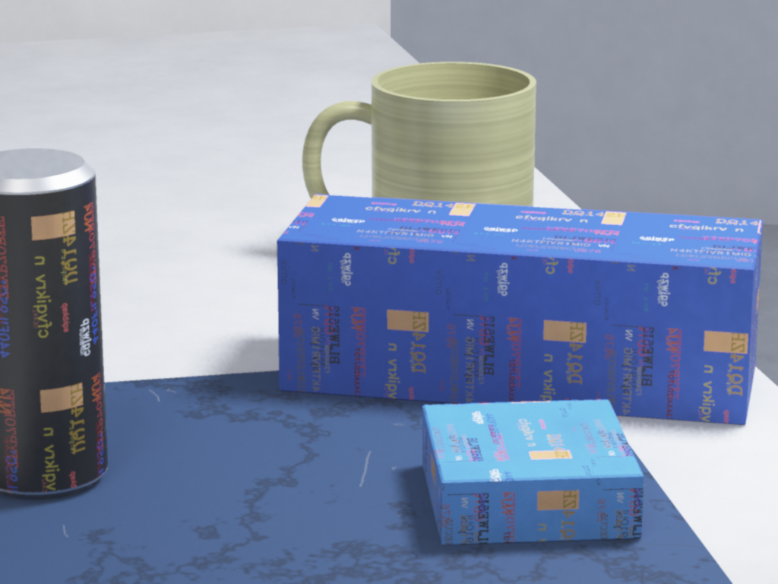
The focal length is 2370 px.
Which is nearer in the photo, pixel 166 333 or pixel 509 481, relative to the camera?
pixel 509 481

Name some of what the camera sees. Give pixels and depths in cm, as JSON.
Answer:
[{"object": "box", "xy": [530, 472], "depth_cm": 91.1}]

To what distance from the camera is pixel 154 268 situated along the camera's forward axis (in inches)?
48.63

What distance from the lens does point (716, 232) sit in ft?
3.45

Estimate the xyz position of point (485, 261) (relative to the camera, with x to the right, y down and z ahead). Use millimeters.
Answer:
(42, -13, 1028)

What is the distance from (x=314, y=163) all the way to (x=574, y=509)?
0.36 metres

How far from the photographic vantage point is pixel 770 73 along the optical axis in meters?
3.73

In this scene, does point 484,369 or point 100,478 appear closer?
point 100,478

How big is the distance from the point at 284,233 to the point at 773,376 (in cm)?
218.8

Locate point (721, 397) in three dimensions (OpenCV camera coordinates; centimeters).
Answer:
(14.4, 4.6, 102.6)

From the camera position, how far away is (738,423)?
1028mm

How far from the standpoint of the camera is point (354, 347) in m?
1.05

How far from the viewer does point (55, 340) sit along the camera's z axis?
3.052 feet

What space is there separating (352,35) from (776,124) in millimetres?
2099

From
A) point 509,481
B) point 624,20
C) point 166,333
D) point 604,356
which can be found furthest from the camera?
point 624,20

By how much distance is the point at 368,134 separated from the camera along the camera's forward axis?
1489 mm

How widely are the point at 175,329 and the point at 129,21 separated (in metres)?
0.65

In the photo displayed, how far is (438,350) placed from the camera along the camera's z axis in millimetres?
1046
